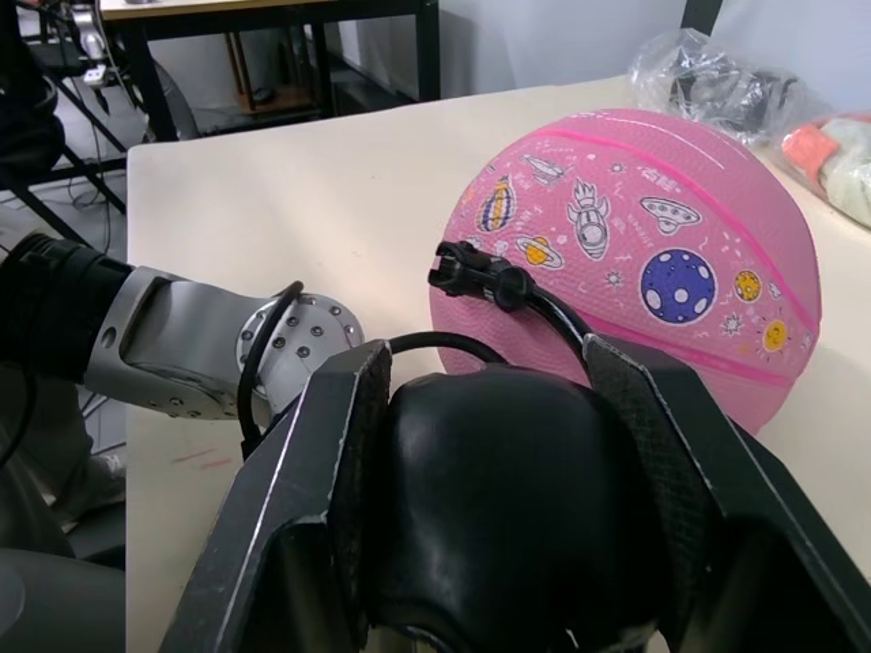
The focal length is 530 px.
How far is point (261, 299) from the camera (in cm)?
25.8
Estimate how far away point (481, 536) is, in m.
0.065
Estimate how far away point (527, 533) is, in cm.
6.5
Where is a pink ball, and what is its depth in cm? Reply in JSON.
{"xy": [636, 214], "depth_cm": 19.9}
